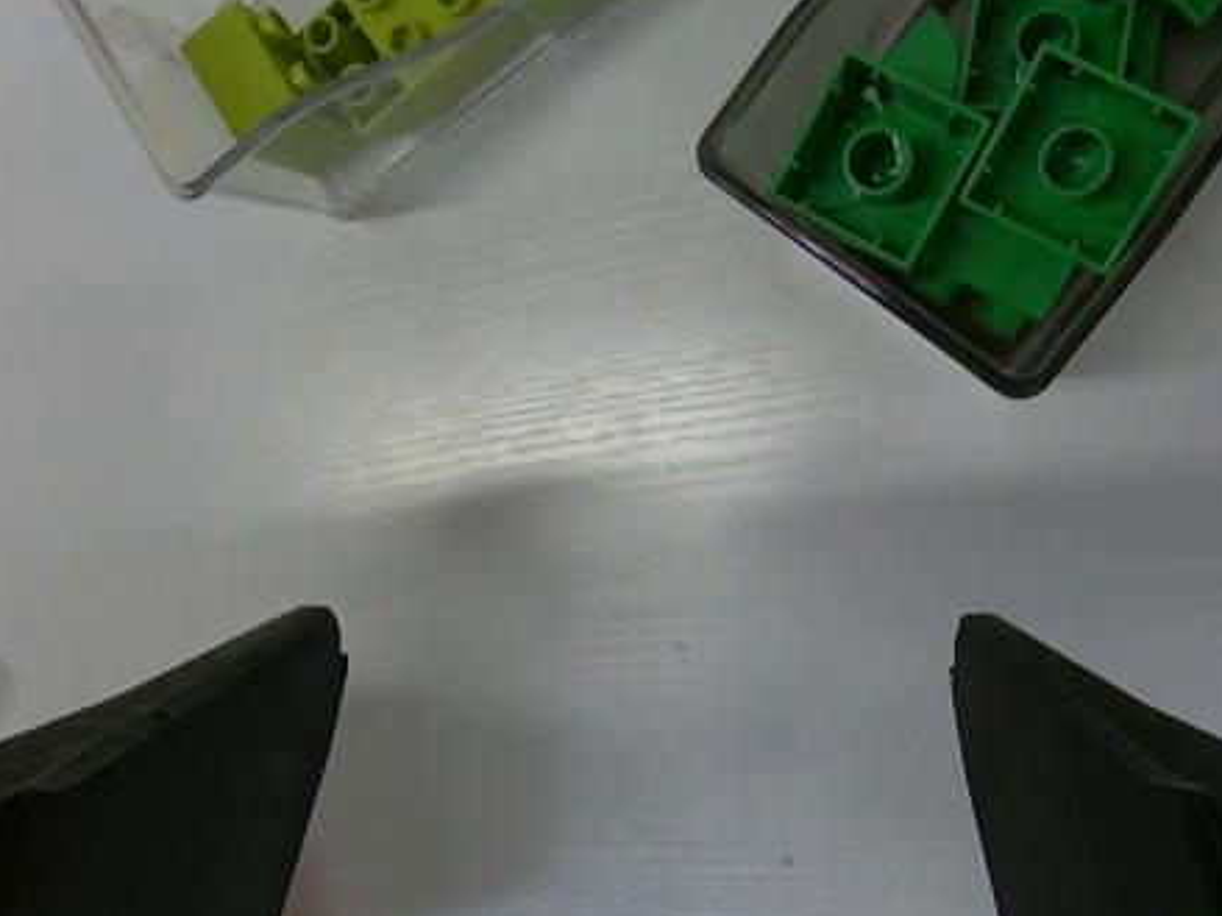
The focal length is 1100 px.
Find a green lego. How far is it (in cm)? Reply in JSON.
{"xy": [1084, 151], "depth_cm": 20.4}
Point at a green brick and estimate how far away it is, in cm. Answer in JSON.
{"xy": [1070, 4], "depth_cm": 22.2}
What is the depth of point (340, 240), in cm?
29.7
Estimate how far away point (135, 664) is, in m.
0.326
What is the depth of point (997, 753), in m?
0.127
